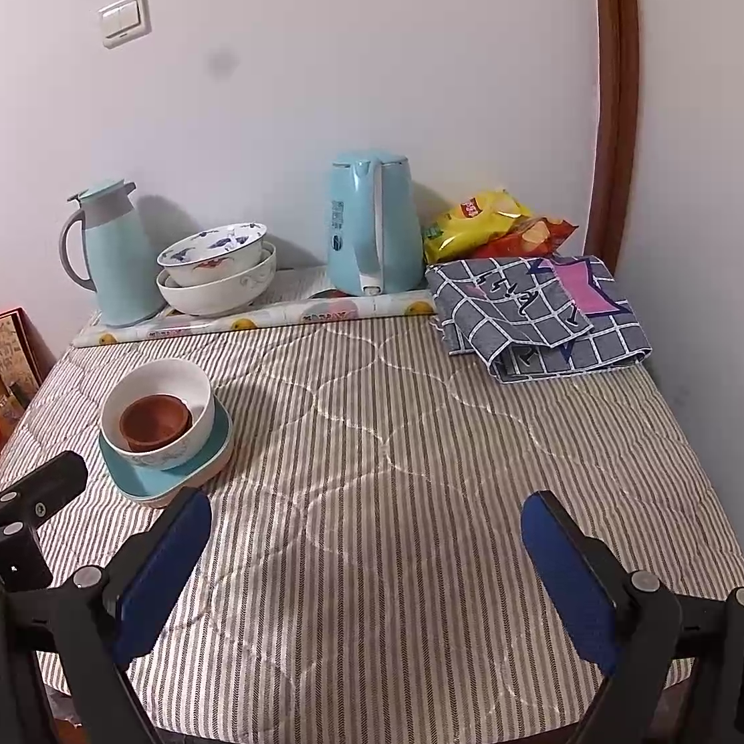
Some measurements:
Verify: width of the light blue kettle near (375, 234) > 6 centimeters? True or false?
Answer:
True
What is the true 3D distance from the light blue kettle near (375, 234) to the larger white bowl near (204, 300)?
Answer:
~25.5 centimeters
